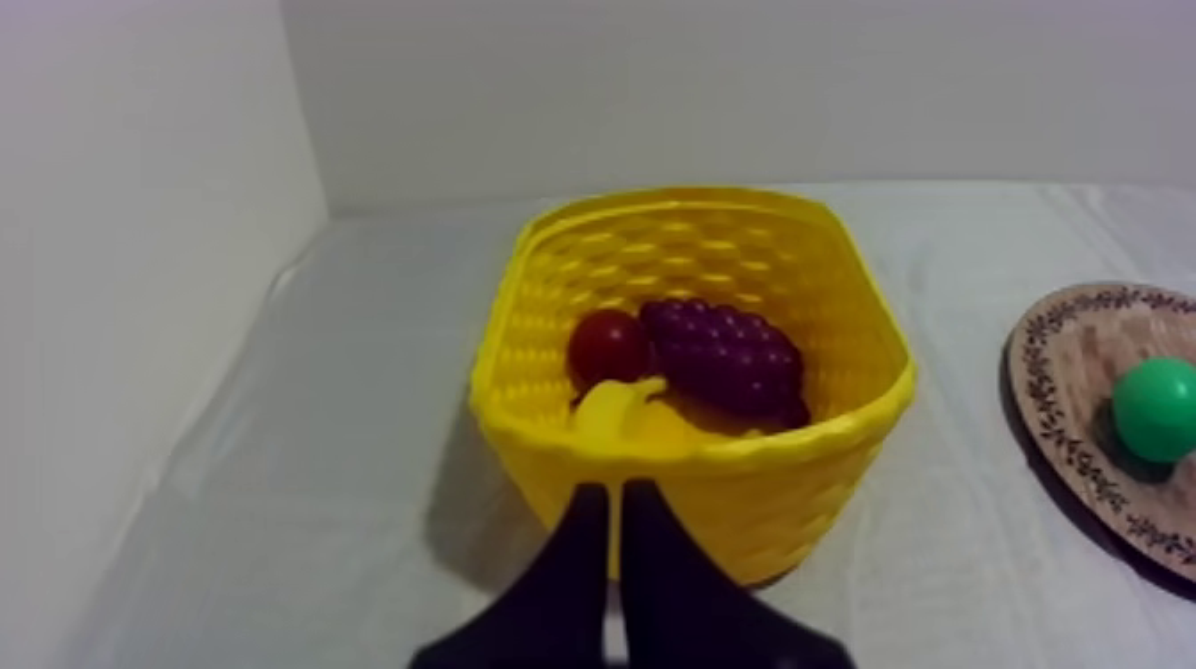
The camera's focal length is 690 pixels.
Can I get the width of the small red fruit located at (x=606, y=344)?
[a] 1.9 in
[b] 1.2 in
a
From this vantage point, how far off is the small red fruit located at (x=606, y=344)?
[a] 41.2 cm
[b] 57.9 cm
a
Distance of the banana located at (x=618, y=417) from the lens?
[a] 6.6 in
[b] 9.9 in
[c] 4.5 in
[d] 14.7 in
d
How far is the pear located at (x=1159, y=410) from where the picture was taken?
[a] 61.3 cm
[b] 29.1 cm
b
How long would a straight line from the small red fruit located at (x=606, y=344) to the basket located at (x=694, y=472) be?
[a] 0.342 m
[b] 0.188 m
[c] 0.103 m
b
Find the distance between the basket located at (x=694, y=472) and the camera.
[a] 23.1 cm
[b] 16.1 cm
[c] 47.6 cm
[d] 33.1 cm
a
